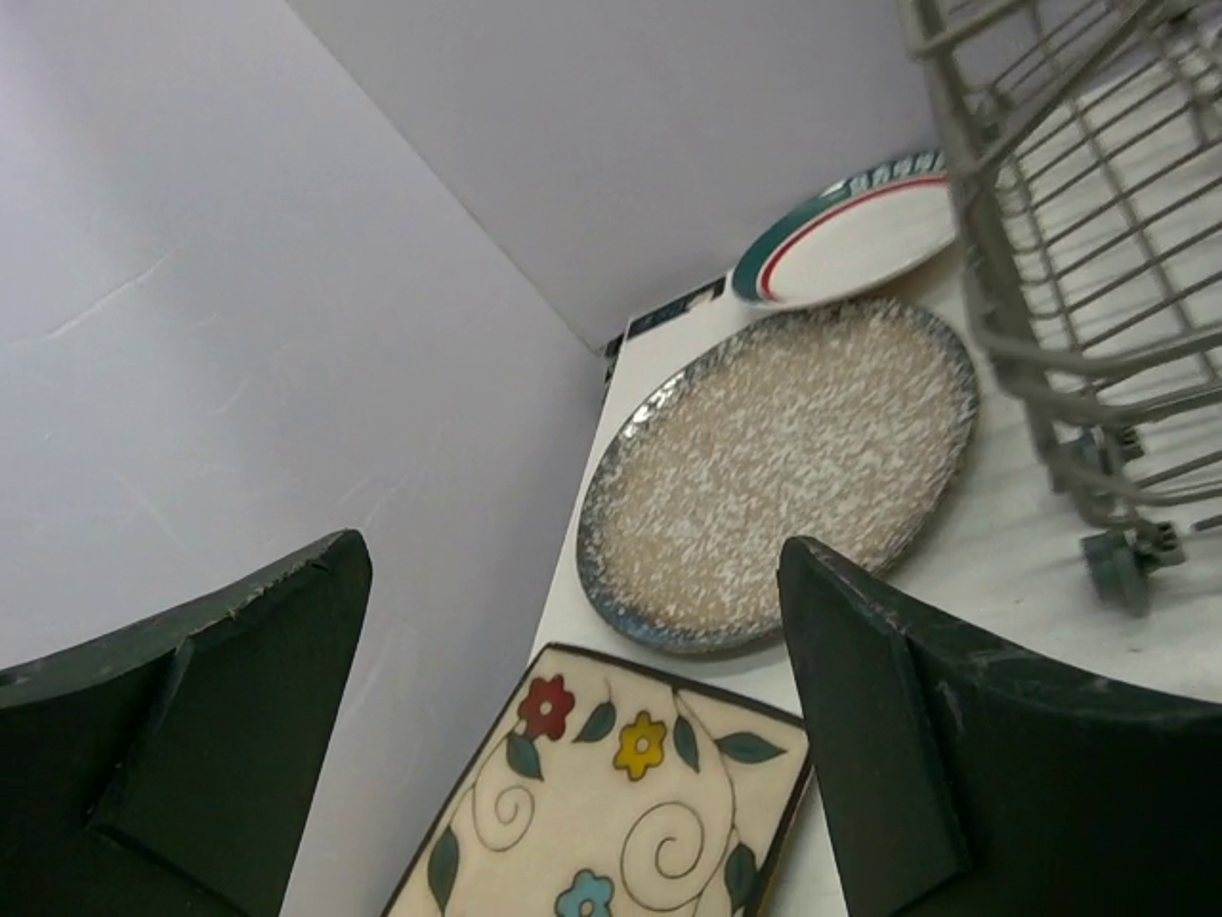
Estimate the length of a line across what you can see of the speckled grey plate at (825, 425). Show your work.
Actual span: about 26.7 cm
Edges: (582, 582), (968, 361)
Apparent span = sqrt((968 - 582)^2 + (582 - 361)^2) = 445 px
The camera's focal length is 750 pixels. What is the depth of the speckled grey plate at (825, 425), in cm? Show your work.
Distance = focal length * actual span / apparent span = 750 * 26.7 / 445 = 45.0 cm
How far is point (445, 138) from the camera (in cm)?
64.3
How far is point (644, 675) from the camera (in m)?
0.409
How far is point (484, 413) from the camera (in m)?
0.616
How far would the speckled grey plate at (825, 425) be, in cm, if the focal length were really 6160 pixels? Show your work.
Distance = focal length * actual span / apparent span = 6160 * 26.7 / 445 = 369.6 cm
